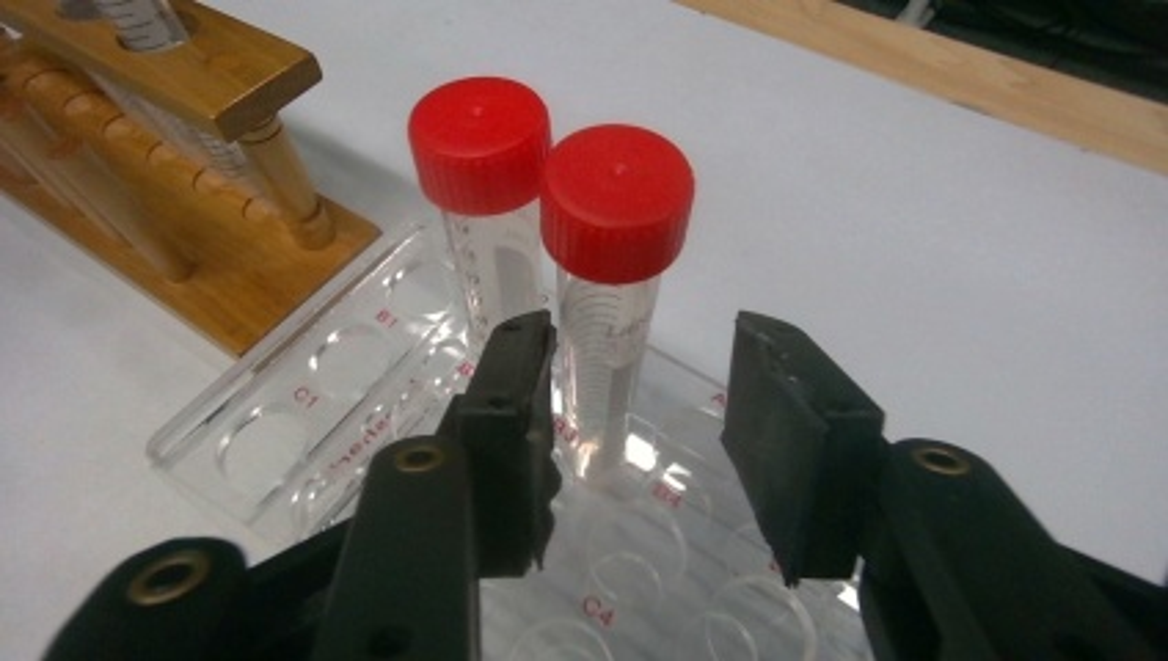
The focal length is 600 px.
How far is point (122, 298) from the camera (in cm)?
22.6
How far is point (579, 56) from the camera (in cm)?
31.4
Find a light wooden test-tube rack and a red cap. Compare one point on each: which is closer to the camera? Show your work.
Light wooden test-tube rack: at (230, 252), depth ≈ 21.8 cm
Red cap: at (618, 174), depth ≈ 7.9 cm
Comparison: 7.9 < 21.8
Closer to the camera: red cap
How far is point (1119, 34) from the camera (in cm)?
143.5
